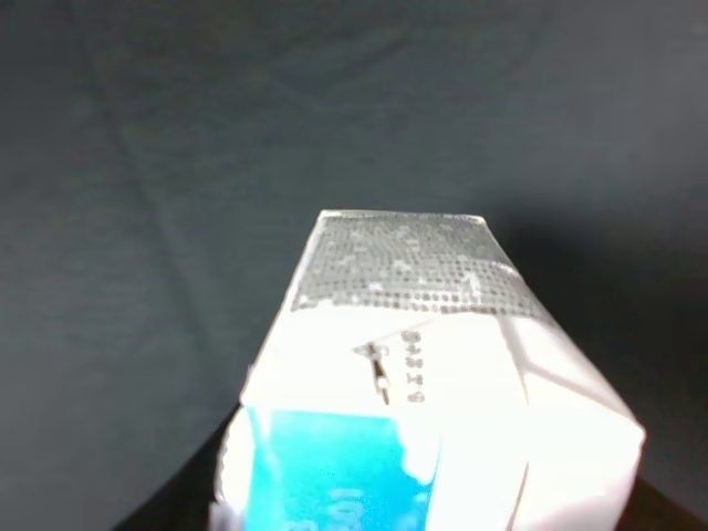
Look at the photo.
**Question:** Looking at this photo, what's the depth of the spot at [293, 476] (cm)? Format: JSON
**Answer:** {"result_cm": 7.0}

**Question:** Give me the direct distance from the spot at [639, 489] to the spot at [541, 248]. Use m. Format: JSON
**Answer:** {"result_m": 0.230}

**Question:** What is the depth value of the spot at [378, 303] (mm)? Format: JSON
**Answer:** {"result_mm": 86}

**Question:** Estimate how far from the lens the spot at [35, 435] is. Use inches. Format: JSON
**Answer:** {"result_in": 12.0}

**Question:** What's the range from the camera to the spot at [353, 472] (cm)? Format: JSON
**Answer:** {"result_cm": 6.9}

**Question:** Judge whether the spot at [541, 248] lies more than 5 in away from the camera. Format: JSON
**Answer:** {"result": true}

